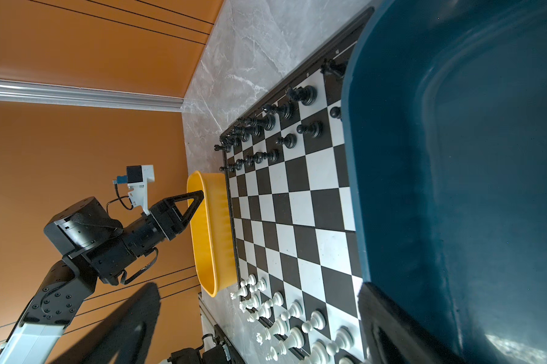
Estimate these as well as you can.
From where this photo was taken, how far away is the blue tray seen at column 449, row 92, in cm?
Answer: Maybe 12.7 centimetres.
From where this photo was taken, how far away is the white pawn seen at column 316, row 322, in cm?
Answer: Maybe 21.0 centimetres.
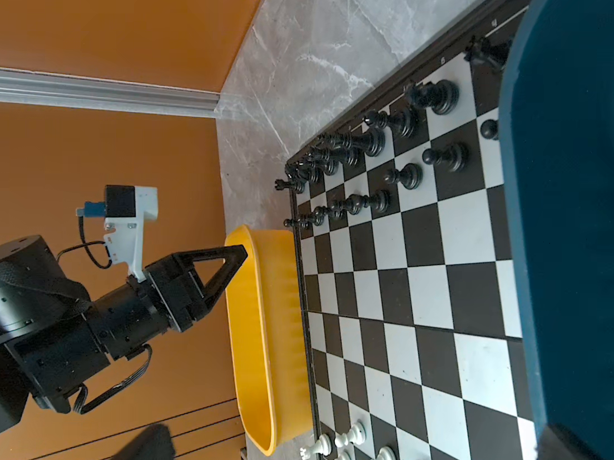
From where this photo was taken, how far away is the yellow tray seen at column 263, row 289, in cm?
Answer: Maybe 40.2 centimetres.
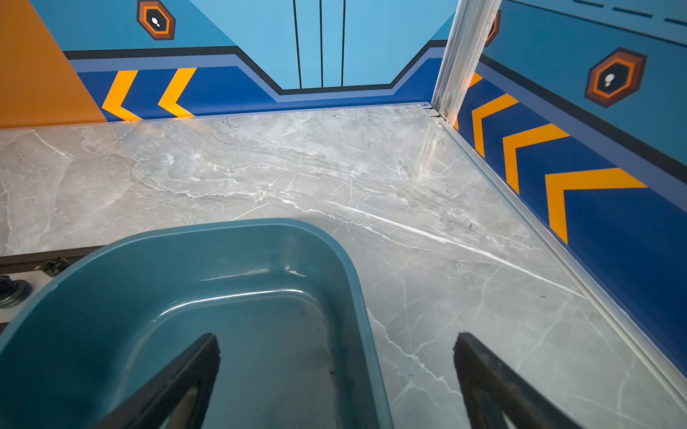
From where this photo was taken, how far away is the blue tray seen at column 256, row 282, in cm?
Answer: Maybe 18.1 centimetres.
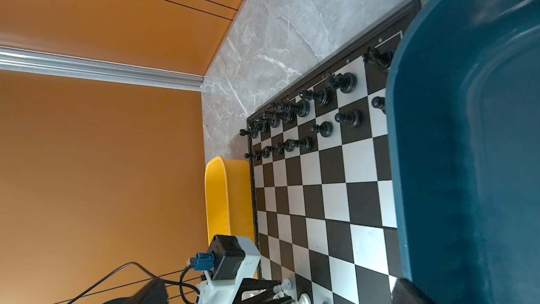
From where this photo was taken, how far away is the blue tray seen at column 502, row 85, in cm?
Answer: Maybe 14.0 centimetres.
